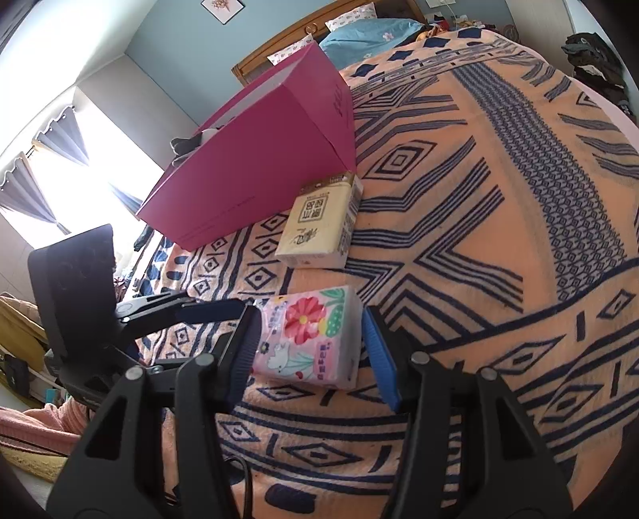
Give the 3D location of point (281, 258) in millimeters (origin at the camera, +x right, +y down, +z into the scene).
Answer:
(-22, 6, 190)

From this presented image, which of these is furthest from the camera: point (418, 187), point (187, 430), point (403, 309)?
point (418, 187)

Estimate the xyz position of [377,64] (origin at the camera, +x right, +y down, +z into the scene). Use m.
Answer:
(0.133, -0.367, 0.369)

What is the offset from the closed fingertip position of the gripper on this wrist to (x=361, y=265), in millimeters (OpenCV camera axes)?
(33, -26, 34)

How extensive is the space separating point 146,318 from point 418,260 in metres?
0.21

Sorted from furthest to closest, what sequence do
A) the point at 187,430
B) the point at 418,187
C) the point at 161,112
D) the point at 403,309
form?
the point at 161,112 > the point at 418,187 > the point at 403,309 > the point at 187,430

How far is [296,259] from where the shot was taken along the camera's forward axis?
0.601ft

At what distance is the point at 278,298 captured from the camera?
156 mm

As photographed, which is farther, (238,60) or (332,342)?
(238,60)

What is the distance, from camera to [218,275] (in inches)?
10.60

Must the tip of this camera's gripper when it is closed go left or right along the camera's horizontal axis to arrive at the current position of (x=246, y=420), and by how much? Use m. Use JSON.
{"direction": "left", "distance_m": 0.046}

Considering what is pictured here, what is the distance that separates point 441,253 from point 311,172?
13.1 centimetres

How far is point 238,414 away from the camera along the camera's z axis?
147mm

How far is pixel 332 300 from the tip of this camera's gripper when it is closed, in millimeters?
15

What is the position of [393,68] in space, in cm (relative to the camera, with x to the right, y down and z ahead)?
(14.2, -30.8, 31.6)

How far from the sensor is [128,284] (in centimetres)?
180.2

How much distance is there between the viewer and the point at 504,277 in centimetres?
9.9

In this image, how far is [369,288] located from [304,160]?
0.12 metres

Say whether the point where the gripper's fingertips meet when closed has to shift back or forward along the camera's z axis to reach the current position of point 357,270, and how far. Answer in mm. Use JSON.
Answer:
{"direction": "forward", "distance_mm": 34}

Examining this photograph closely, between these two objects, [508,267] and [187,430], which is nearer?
[187,430]

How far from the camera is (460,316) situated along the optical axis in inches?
4.19

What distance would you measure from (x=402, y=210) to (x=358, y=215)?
0.04m

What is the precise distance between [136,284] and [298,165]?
51.1 centimetres

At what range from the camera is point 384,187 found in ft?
0.62

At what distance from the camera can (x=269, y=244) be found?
23.9 centimetres

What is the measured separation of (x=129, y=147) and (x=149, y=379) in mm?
3031

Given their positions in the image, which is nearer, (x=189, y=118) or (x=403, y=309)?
(x=403, y=309)
